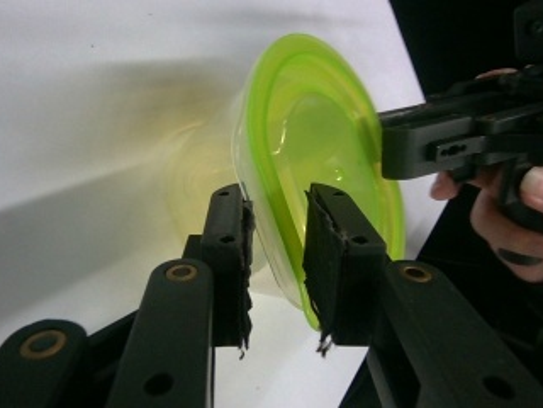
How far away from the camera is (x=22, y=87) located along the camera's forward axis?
11.3 centimetres

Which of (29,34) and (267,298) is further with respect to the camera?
(267,298)

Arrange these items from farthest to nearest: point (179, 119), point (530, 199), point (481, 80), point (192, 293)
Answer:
point (481, 80), point (530, 199), point (179, 119), point (192, 293)

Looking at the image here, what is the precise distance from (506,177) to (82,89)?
20.4 centimetres

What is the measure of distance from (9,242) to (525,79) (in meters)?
0.244

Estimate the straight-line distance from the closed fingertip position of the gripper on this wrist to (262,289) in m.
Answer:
0.073

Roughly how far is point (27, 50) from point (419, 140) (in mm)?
154

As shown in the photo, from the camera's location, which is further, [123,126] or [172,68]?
[172,68]

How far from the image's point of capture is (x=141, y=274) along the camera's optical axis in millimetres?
132

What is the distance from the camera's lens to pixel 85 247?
0.119 meters

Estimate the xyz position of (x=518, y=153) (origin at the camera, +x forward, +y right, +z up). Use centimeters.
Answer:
(18.2, 11.6, 2.4)

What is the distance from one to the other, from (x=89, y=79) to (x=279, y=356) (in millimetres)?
148

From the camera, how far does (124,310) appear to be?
0.124m

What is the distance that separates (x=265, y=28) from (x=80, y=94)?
0.472 feet

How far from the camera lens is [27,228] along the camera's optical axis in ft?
0.348

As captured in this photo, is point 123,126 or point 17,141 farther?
point 123,126

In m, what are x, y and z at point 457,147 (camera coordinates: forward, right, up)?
(0.167, 0.081, 0.025)

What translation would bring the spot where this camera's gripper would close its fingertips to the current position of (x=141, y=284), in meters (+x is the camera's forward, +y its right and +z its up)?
(0.018, -0.049, -0.023)

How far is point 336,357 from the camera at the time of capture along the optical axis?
214 millimetres

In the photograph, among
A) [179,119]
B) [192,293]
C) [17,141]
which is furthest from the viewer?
[179,119]

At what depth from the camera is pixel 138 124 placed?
0.474 feet

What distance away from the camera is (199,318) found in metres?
0.056

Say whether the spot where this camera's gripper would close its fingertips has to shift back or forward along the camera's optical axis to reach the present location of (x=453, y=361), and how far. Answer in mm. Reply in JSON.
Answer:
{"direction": "back", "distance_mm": 64}

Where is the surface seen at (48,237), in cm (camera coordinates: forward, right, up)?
(11.0, -7.0, -1.0)

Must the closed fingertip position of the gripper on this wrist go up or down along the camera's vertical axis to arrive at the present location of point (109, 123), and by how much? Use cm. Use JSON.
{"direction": "up", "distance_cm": 3.7}

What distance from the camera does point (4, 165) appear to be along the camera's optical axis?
0.343 feet

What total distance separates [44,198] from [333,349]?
0.171m
